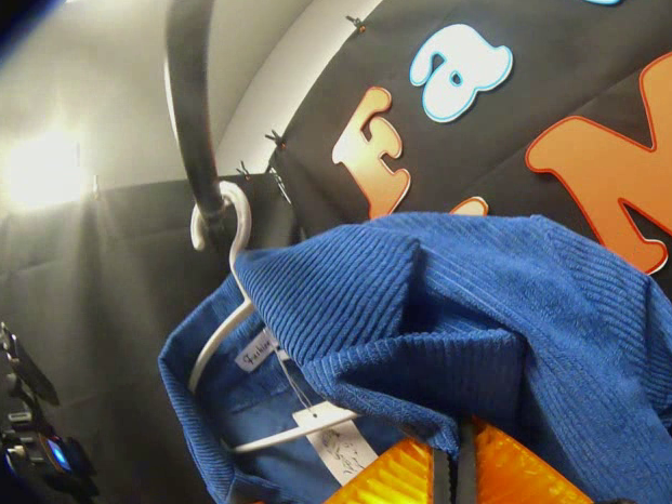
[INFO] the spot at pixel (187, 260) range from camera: 36 in
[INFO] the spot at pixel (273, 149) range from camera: 49 in
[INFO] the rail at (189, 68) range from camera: 5 in
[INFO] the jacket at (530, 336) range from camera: 4 in
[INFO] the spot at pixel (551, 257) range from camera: 5 in
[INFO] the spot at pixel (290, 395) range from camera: 8 in
